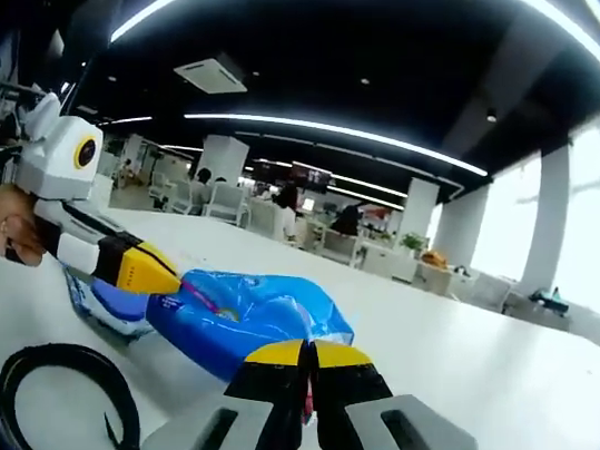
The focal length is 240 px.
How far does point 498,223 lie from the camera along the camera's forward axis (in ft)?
7.795

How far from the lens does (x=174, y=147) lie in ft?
15.346

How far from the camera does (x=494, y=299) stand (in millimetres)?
1609

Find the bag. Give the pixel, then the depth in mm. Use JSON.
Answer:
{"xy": [244, 319], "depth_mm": 146}

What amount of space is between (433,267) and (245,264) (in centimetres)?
278.4

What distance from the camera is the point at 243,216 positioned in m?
3.253

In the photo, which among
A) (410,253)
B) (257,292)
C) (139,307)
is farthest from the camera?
(410,253)

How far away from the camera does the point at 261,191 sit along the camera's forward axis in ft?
13.113

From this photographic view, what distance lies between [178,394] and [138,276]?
103mm

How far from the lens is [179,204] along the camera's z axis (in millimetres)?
3425

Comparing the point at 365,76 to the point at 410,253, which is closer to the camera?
the point at 365,76

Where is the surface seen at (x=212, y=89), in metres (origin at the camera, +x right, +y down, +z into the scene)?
(-1.460, -2.263, 3.290)

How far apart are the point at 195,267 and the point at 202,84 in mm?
3837

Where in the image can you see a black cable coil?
(66, 416)

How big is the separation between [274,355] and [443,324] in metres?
0.587

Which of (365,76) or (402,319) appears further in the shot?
(365,76)

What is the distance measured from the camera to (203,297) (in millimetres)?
157

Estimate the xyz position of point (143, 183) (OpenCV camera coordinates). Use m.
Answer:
(-3.470, -0.961, 4.365)

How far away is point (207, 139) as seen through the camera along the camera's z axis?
15.205 feet
